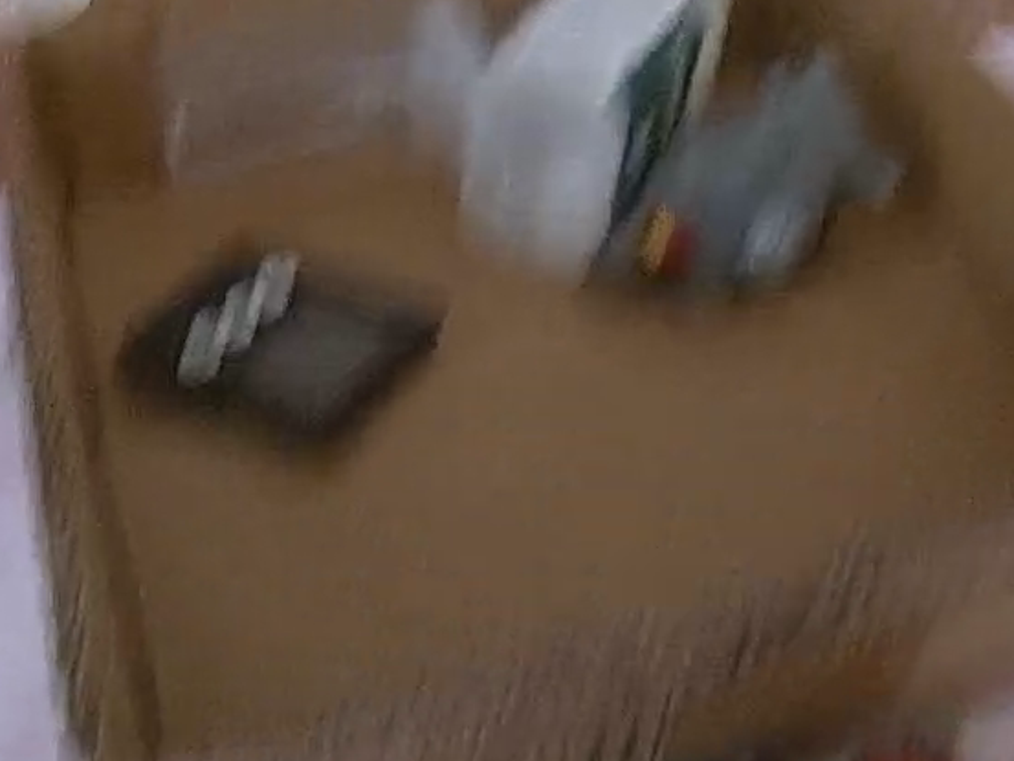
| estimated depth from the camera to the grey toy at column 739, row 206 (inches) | 12.6 |
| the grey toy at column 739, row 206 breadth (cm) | 4.5 |
